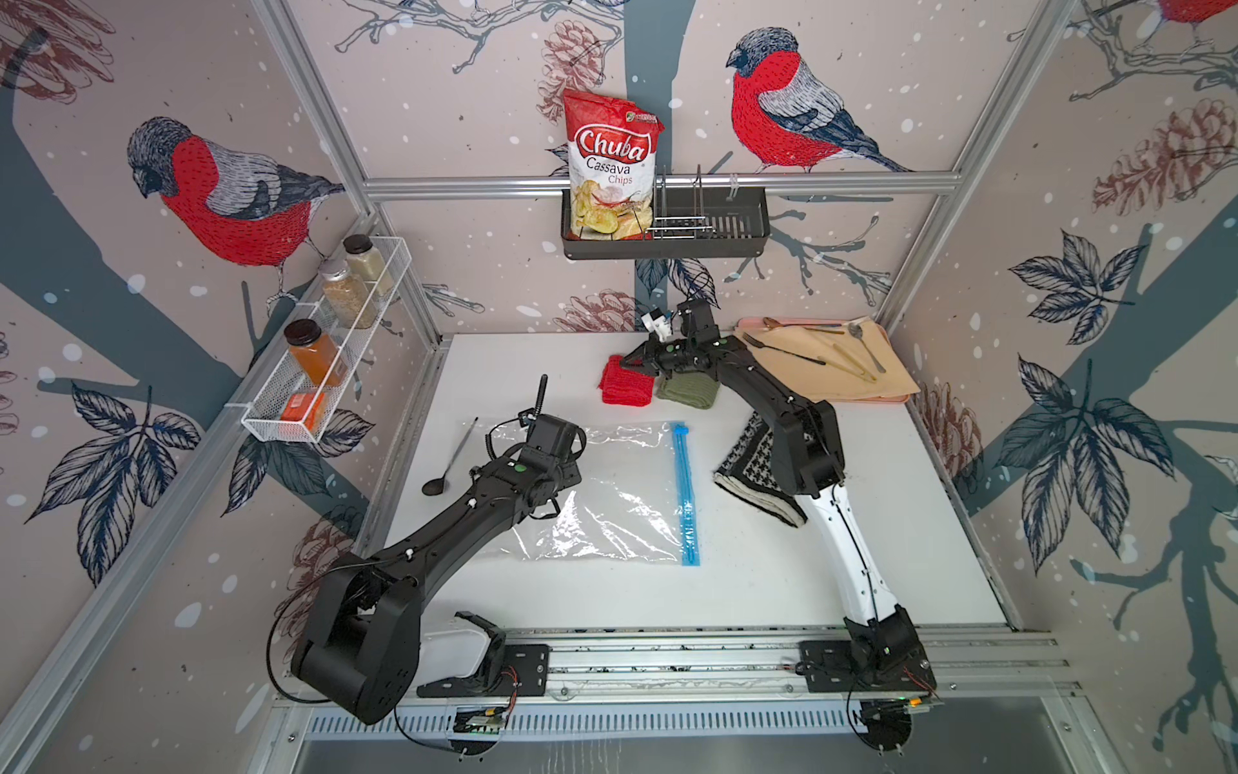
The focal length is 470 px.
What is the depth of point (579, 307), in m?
1.234
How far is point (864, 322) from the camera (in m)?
1.236
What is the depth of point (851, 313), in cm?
124.7
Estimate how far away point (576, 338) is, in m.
1.288
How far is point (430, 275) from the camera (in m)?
1.152
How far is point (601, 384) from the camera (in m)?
1.091
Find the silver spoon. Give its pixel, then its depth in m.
(855, 329), 1.228 m
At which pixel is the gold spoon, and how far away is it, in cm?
(770, 322), 124.7 cm
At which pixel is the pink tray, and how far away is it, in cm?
(762, 322), 125.0 cm
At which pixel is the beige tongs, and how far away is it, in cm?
(864, 371), 114.5 cm
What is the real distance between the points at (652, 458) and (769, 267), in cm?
56.3
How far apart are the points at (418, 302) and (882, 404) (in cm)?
114.4
